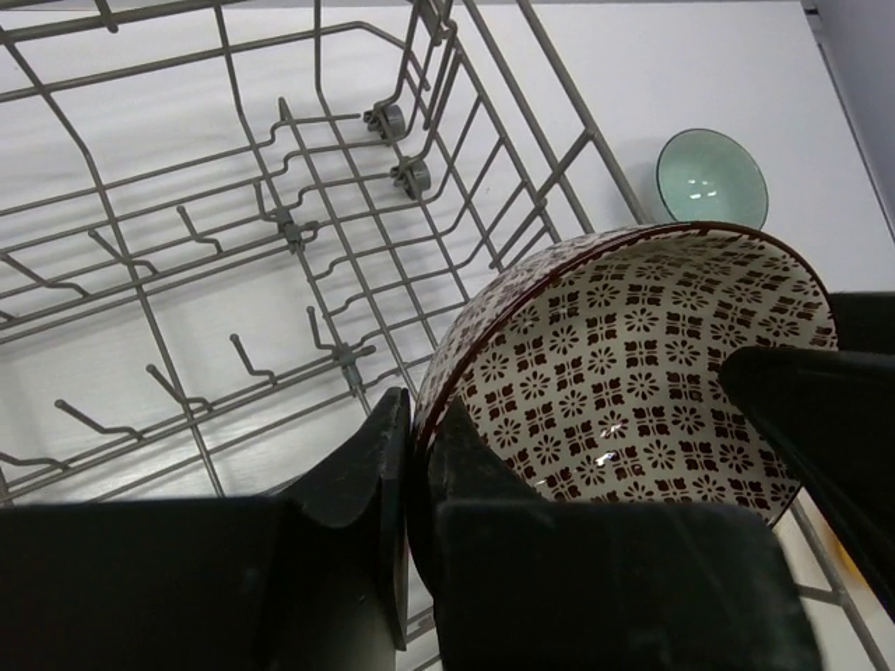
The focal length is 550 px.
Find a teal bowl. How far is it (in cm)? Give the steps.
Location: (709, 181)
Endpoints: (656, 171), (764, 182)
Span in the image = √((764 − 656)² + (182 − 171)²) = 109 px
Physical span ≈ 10.1 cm
Distance = focal length × physical span / span in the image = 550 × 10.1 / 109 = 51.0 cm
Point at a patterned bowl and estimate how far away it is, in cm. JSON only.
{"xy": [582, 362], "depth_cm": 17.4}
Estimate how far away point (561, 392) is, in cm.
17.7
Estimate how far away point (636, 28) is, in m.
0.565
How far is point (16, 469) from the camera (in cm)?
33.0
